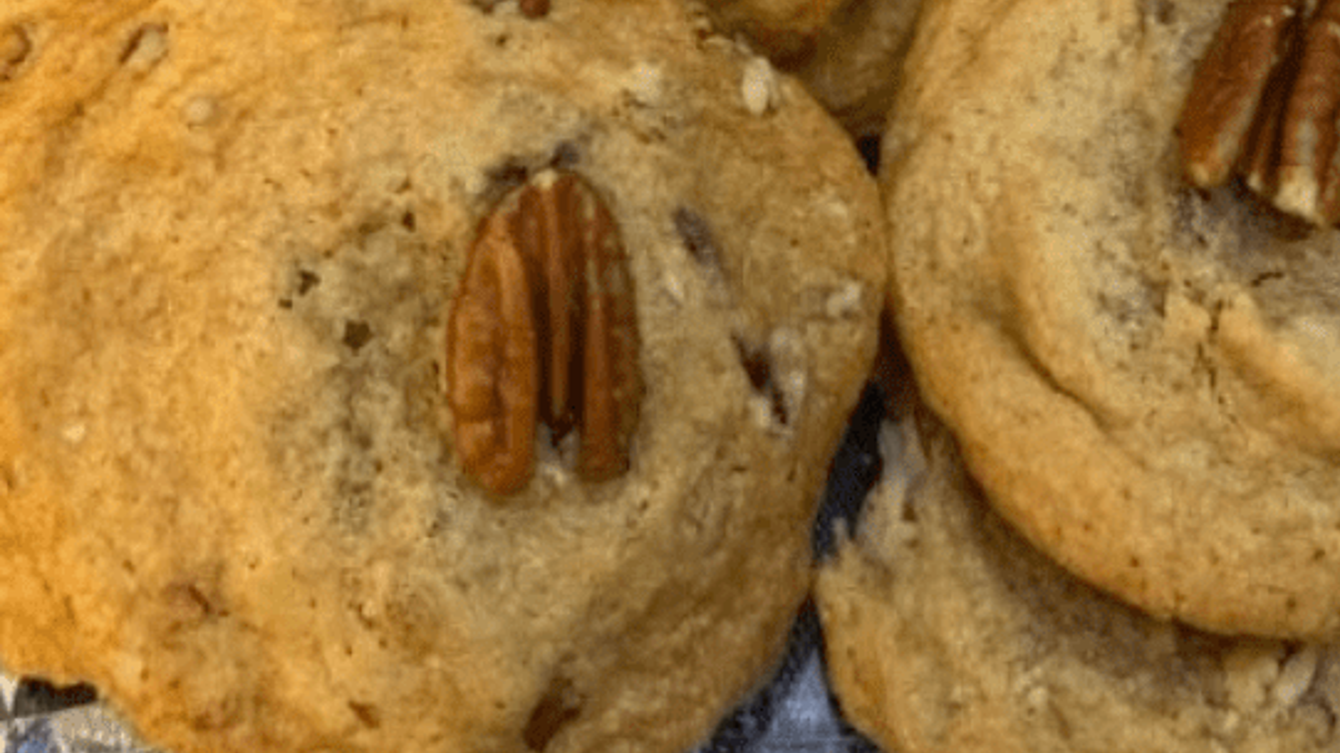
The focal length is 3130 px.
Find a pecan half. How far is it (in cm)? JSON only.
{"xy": [543, 338], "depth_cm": 31.1}
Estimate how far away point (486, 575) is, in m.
0.31
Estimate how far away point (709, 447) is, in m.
0.32
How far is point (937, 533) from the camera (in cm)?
34.3
